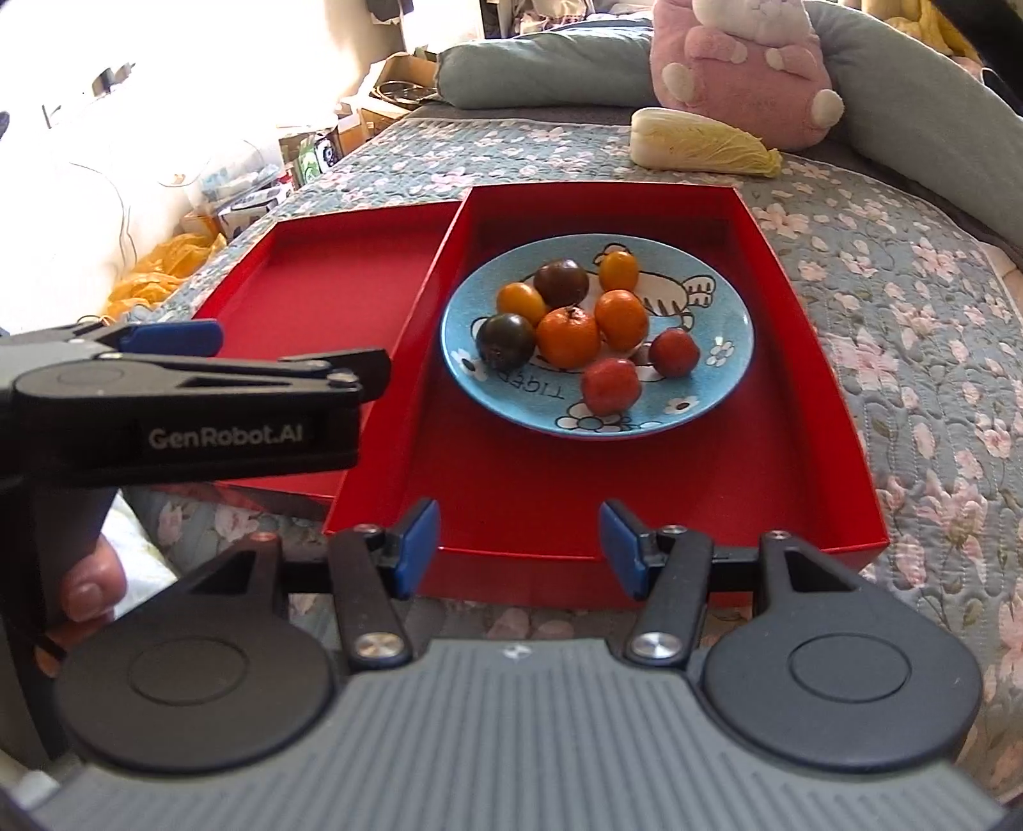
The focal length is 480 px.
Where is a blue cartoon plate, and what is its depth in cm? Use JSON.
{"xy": [729, 301], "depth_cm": 30.2}
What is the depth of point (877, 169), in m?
0.57
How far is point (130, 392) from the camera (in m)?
0.07
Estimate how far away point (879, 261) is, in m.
0.38
